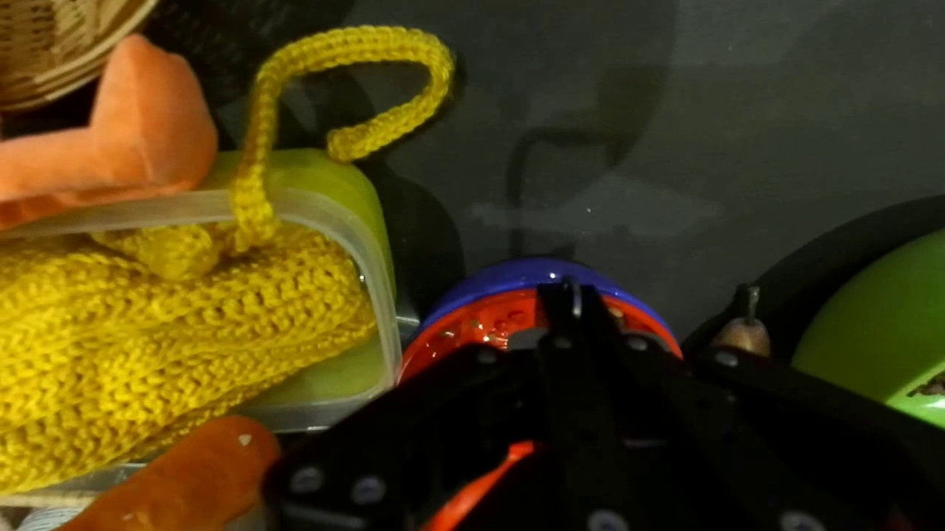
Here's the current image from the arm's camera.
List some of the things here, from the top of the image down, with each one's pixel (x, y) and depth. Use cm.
- orange plush toy: [151, 132]; 13.5 cm
- clear plastic container: [307, 188]; 18.9 cm
- blue bowl: [516, 274]; 24.0 cm
- green bowl: [881, 336]; 20.3 cm
- yellow crocheted bag: [115, 346]; 20.7 cm
- orange carrot: [213, 476]; 19.0 cm

